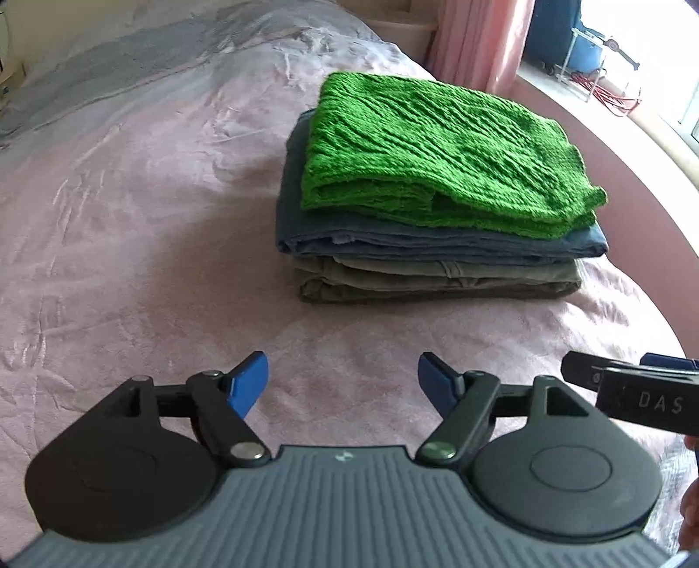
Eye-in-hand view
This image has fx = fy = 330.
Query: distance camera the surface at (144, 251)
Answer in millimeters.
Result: 341 mm, roughly.
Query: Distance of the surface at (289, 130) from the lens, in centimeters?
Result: Depth: 47.8 cm.
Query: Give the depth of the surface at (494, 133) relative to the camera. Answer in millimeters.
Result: Somewhere near 285 mm.
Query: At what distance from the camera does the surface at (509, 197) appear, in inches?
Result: Roughly 9.3 in from the viewpoint.
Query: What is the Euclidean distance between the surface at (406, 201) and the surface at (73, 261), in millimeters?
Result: ~424 mm
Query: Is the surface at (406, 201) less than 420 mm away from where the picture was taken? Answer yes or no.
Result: yes
